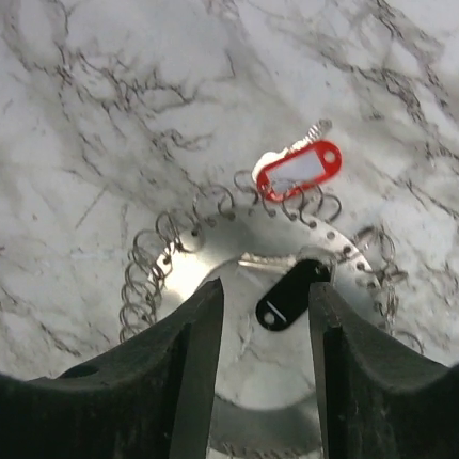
Query: How broad is the red tag?
Result: 2.2 centimetres
Query: what length is the red tag
a. 10.3 centimetres
b. 45.9 centimetres
c. 4.9 centimetres
d. 21.7 centimetres
Result: c
